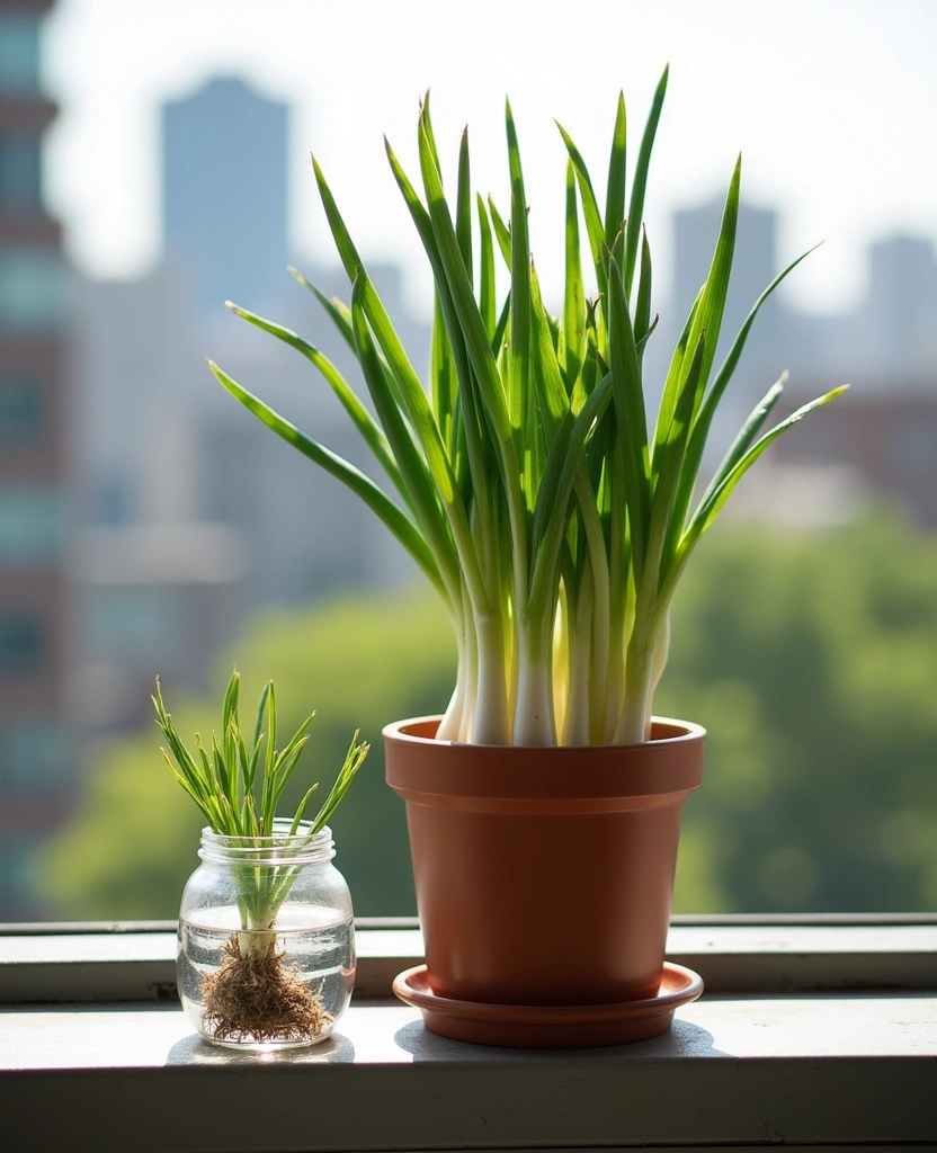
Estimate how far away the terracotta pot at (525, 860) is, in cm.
134.3
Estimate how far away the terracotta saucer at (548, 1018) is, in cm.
135.1
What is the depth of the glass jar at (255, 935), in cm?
135.8
